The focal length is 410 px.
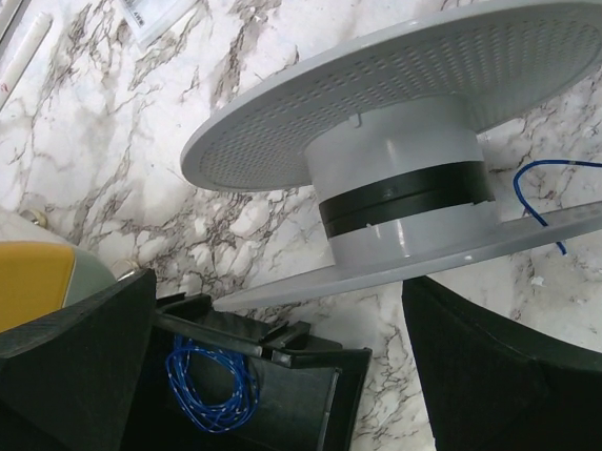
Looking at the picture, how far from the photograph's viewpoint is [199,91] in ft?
1.17

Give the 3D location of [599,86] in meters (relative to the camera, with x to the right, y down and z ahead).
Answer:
(0.191, -0.089, 0.264)

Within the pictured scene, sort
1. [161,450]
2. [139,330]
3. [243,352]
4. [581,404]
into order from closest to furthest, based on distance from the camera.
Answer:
[581,404]
[139,330]
[243,352]
[161,450]

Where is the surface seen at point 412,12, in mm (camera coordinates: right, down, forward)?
(81, -156, 301)

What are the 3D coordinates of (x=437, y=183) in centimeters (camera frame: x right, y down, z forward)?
(5.1, -1.6, 15.6)

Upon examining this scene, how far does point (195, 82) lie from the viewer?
14.10 inches

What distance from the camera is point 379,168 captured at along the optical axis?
0.526 ft

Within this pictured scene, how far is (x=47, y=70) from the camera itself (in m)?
0.41

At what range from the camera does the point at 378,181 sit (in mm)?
160

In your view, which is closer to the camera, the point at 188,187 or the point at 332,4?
the point at 332,4

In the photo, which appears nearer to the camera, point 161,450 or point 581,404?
point 581,404

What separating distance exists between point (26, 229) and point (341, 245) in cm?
23.8

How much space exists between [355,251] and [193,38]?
0.929ft

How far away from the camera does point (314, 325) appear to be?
323 mm

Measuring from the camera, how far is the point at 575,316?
0.27 m

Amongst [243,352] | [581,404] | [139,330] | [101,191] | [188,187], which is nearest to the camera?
[581,404]

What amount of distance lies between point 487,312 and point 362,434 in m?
0.25

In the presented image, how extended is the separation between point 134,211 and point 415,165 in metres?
0.30

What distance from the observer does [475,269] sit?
287 mm

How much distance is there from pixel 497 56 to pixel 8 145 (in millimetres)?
476

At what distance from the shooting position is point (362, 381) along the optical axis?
0.28 m

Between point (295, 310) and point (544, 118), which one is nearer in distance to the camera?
point (544, 118)
